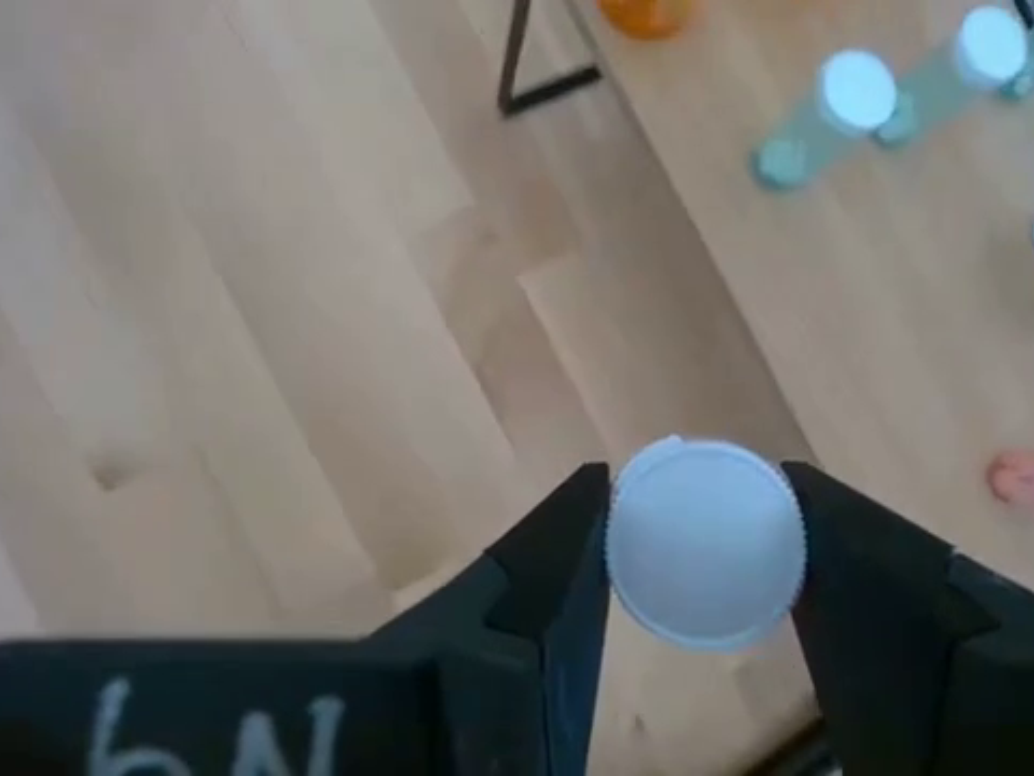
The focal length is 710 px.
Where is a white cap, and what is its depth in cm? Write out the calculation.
Pixel: (623, 565)
Edge pixels: (697, 646), (717, 440)
Size in the image = √((717 - 697)² + (646 - 440)²) = 207 px
Actual size ≈ 2.7 cm
Distance = focal length × actual size / size in the image = 710 × 2.7 / 207 = 9.3 cm
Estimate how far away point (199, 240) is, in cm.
36.4
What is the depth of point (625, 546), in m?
0.094
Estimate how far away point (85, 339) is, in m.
0.346
